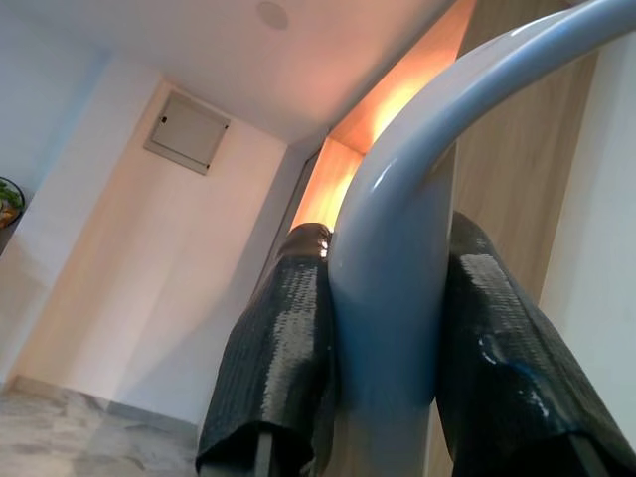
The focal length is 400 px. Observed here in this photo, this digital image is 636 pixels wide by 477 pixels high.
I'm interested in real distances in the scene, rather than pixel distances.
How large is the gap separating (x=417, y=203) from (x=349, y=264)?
0.015m

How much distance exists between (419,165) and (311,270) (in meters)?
0.025

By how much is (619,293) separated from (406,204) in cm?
97.1

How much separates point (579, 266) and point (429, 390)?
3.275 ft

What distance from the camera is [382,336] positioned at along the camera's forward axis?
0.068 metres

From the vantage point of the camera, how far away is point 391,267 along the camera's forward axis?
6.5 cm

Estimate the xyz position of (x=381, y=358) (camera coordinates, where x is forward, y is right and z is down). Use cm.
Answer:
(6.9, 1.1, 2.2)

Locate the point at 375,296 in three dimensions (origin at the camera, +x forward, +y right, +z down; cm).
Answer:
(6.6, 0.9, 1.1)

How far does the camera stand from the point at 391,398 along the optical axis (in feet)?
0.237

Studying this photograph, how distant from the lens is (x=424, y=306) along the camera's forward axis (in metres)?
0.067

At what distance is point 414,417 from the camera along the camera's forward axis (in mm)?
75

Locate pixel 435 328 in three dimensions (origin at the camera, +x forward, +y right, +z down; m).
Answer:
(0.068, 0.020, 0.016)

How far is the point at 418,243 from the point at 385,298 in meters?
0.011

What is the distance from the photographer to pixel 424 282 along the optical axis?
6.6 cm

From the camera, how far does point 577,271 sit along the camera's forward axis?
0.896 metres

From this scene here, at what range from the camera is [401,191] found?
0.202 feet

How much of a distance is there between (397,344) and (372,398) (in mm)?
12

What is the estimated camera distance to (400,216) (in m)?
0.062
